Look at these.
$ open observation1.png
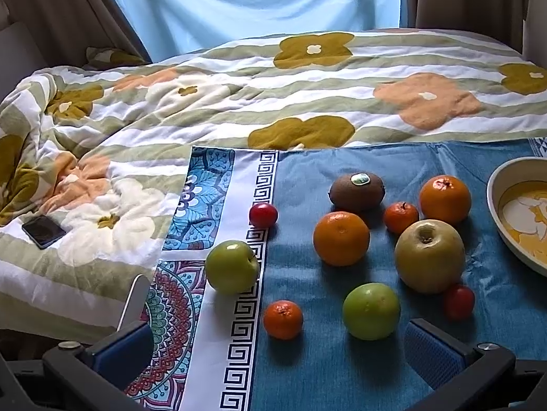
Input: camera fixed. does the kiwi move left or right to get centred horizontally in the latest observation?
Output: left
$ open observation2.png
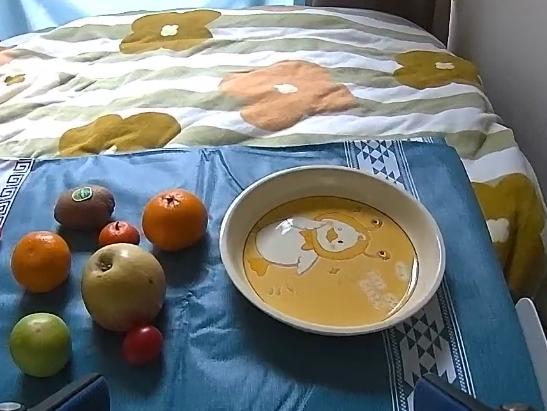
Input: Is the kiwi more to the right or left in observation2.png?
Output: left
